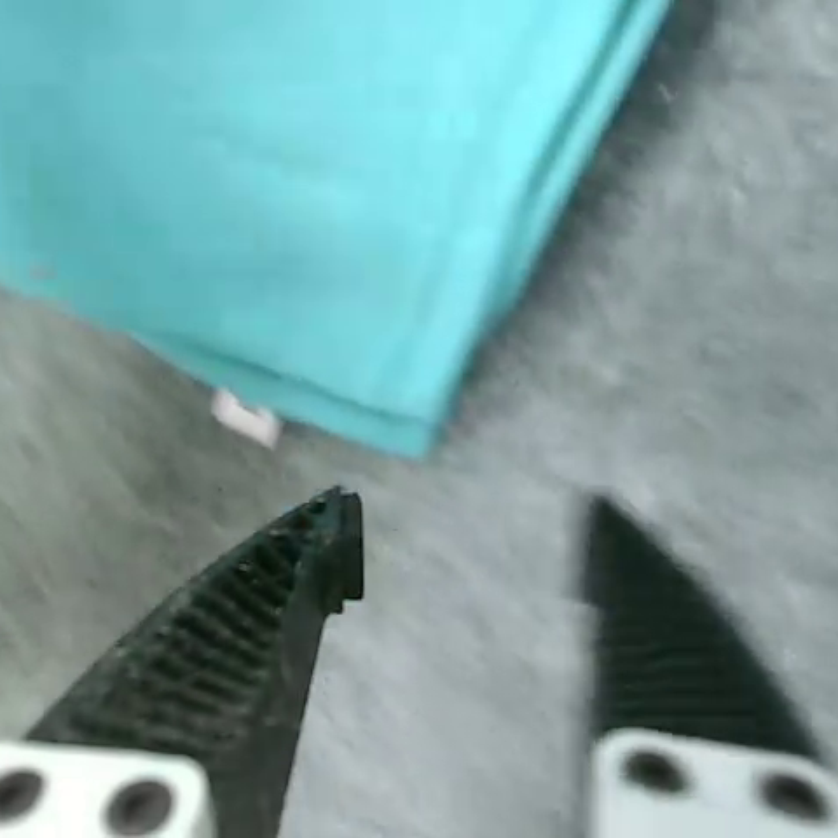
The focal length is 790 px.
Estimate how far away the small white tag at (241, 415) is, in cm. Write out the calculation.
True size ≈ 1.8 cm
Edge pixels: (211, 400), (278, 434)
Size in pixels = sqrt((278 - 211)^2 + (434 - 400)^2) = 75 px
Distance = focal length * true size / size in pixels = 790 * 1.8 / 75 = 19.0 cm
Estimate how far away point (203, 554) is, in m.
0.204
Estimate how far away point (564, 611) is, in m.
0.194
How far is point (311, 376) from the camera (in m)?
0.187
